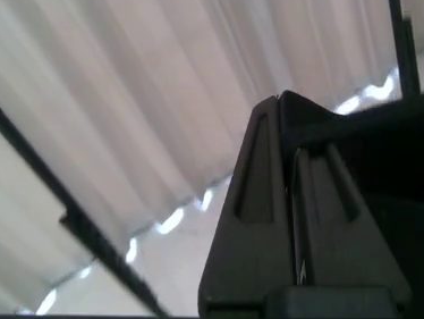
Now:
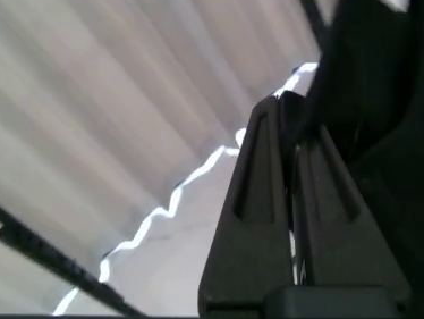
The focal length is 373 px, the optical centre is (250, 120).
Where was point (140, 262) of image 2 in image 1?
[167, 251]
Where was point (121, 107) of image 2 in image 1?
[181, 99]
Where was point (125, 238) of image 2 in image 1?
[156, 221]
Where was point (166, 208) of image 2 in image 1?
[200, 201]
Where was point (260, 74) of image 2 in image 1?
[319, 90]
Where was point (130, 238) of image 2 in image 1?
[161, 222]
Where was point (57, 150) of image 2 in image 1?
[113, 129]
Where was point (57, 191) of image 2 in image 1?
[105, 166]
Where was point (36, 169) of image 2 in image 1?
[91, 143]
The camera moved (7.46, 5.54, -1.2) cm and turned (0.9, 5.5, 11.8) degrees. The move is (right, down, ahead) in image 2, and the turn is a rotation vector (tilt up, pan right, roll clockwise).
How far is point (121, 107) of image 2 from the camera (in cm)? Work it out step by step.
In image 1: (181, 99)
Lens distortion: small
Without the rotation = (181, 99) rotated by (-0.9, -5.5, -11.8) degrees = (141, 123)
Parallax in x = 141 - 121 = 20 px
Pixels from centre = 141 - 250 = -109 px
Depth = (focal length * move right - pixels from centre * move ahead) / parallax = (373 * 7.46 - (-109) * (-1.2)) / 20 = (2782.58 - 130.8) / 20 = 2651.78 / 20 = 132.6 cm
